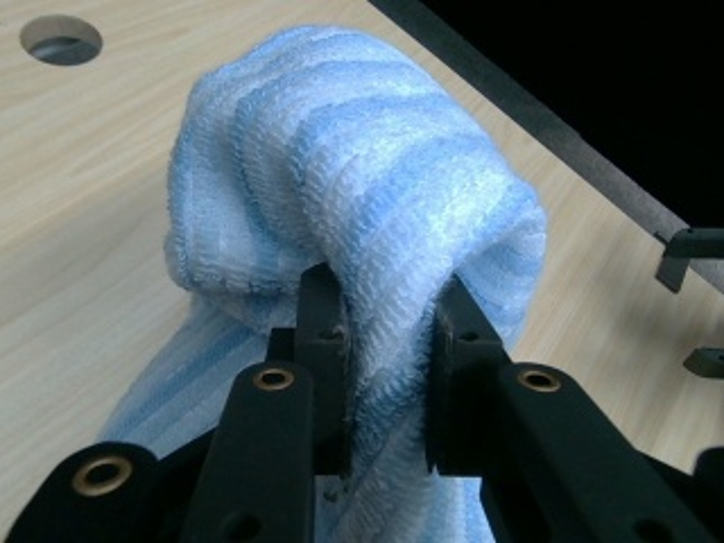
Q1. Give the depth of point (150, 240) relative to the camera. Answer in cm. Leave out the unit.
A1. 27.6

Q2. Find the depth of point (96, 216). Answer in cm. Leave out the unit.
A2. 27.2

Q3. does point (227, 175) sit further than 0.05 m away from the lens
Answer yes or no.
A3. Yes.

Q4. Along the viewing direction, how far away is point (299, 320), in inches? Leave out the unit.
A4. 3.3

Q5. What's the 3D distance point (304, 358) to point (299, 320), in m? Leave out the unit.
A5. 0.008

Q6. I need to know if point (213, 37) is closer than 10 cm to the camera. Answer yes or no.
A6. No.

